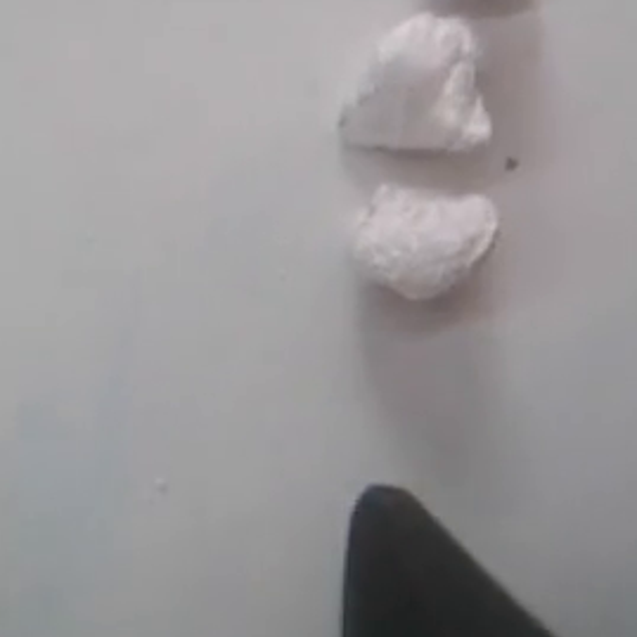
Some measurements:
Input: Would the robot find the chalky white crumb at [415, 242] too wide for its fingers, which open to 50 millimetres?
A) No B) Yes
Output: A)
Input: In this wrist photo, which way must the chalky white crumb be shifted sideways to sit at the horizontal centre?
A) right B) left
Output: B)
